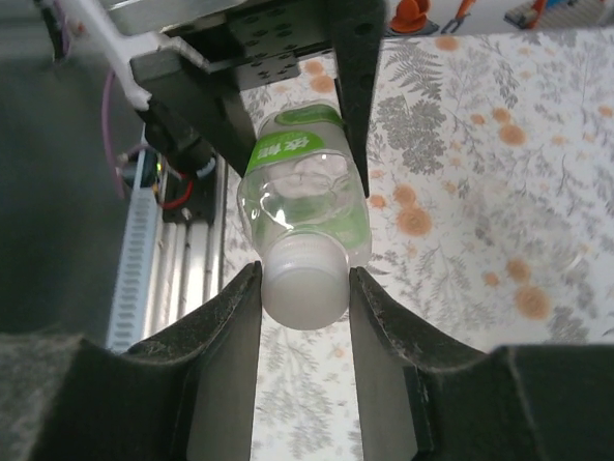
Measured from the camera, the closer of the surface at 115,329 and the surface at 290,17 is the surface at 290,17.
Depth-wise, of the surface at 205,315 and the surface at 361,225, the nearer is the surface at 205,315.
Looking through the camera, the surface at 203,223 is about 0.555 meters away.
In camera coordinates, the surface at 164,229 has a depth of 0.552 meters.
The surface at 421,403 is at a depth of 0.054 meters.
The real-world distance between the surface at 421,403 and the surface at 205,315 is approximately 0.058 meters.
